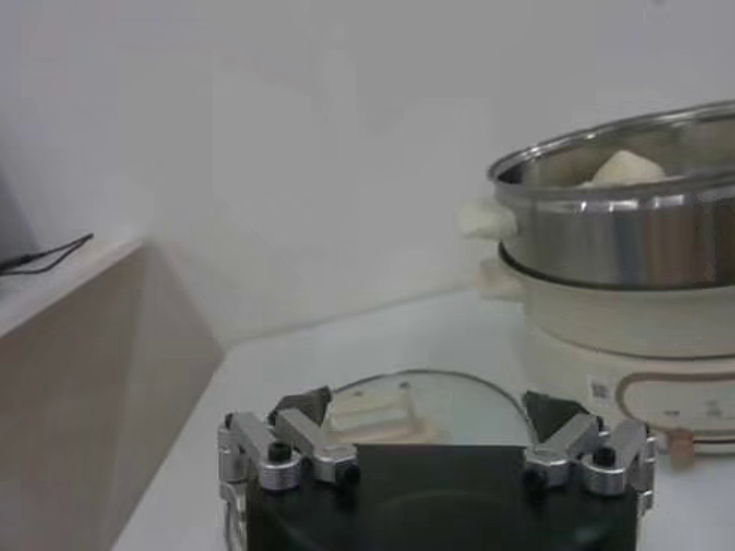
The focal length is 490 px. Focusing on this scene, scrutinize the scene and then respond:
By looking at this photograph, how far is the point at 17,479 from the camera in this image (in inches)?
36.19

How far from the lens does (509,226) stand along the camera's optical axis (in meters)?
0.390

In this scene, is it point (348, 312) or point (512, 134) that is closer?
point (512, 134)

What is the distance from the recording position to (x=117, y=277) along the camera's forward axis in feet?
2.557

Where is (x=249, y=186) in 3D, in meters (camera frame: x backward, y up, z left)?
(-0.723, 0.128, 0.168)

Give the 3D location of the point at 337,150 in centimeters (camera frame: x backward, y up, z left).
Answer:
(-69.8, 17.5, 4.1)

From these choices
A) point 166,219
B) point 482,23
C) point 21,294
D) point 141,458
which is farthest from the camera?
point 141,458

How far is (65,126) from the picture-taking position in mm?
708

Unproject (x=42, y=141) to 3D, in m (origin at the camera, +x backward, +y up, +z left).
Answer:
(-0.717, 0.185, 0.448)

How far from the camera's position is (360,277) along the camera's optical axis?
2.502ft

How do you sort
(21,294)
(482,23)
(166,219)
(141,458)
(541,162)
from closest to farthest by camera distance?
(541,162) < (21,294) < (482,23) < (166,219) < (141,458)

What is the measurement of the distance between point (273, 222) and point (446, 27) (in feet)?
1.180

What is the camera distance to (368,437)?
43.8 centimetres

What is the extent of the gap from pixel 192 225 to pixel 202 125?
0.146 metres

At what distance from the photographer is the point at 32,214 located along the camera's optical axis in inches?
29.70

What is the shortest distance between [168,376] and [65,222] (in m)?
0.282

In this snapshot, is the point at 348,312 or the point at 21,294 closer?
the point at 21,294

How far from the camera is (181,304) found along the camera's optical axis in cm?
79.3

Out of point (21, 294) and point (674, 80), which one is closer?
point (21, 294)

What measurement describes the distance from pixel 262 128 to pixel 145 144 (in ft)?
0.543

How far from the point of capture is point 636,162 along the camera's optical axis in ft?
1.491

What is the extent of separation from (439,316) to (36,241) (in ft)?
1.987

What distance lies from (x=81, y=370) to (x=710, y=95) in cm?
104.8
